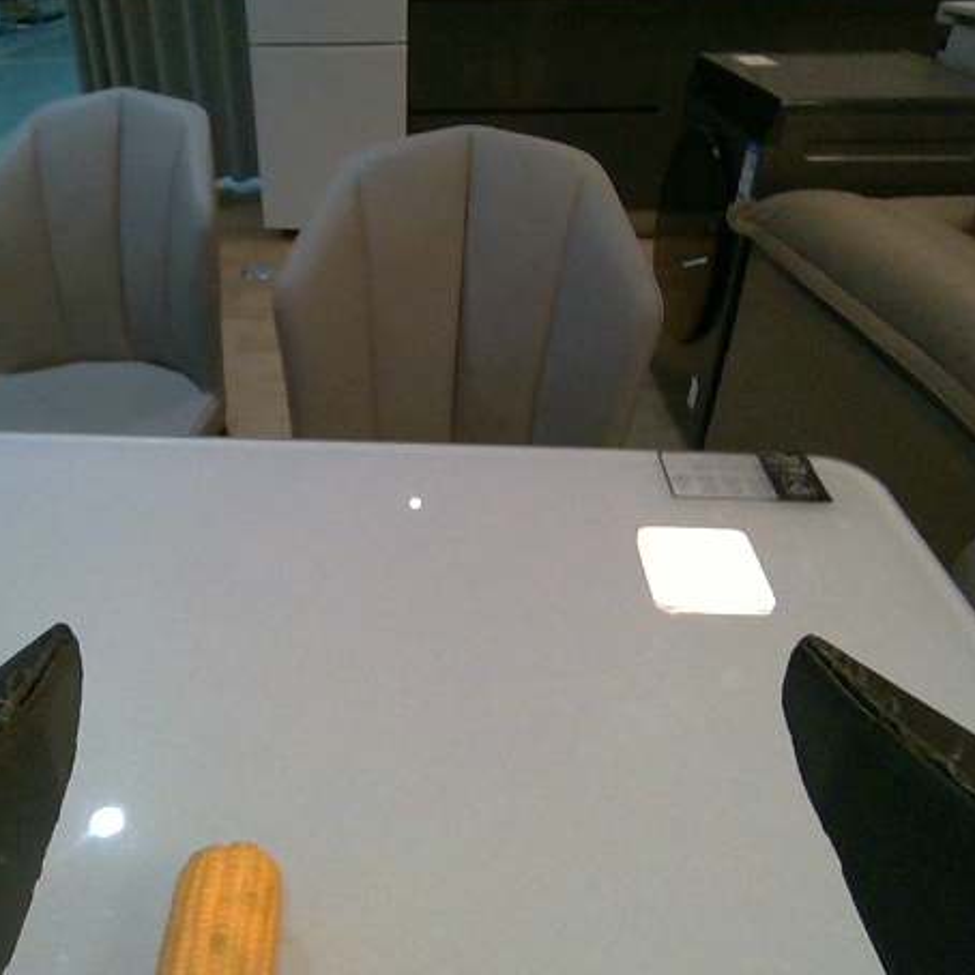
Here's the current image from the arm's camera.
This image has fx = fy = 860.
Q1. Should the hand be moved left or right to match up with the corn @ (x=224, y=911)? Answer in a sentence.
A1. To line up with the corn @ (x=224, y=911), the gripper must shift left.

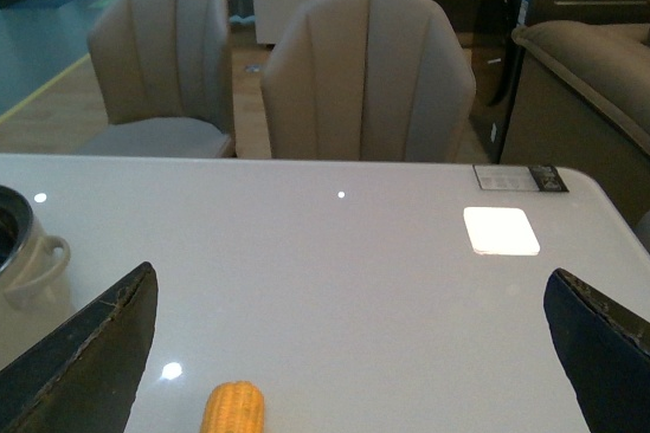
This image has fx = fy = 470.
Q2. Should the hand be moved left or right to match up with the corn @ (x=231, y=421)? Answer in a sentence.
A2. To line up with the corn @ (x=231, y=421), the gripper must shift left.

